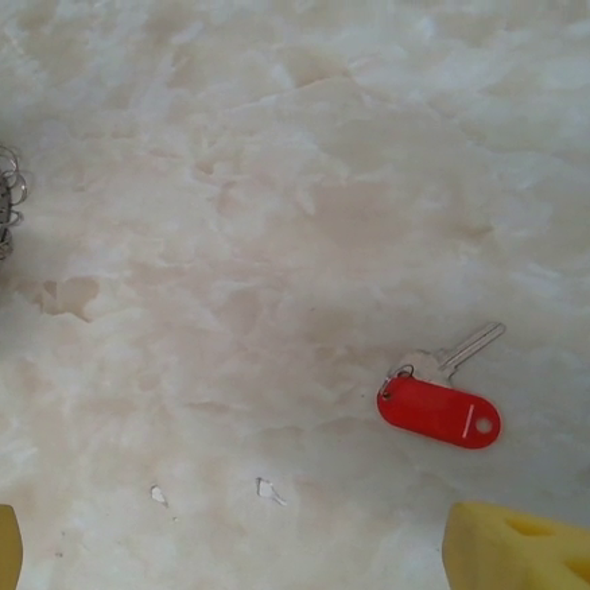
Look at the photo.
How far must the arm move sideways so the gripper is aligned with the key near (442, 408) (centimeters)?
right: 8.7

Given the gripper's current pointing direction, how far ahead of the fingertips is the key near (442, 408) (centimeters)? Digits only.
11.2

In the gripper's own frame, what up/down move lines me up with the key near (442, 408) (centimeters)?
down: 5.1

